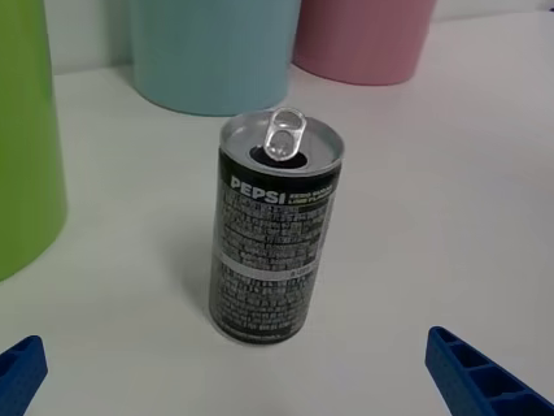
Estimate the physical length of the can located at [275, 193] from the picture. 0.112m.
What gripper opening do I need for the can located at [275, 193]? 0.049m.
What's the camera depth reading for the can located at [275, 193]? 0.198m.
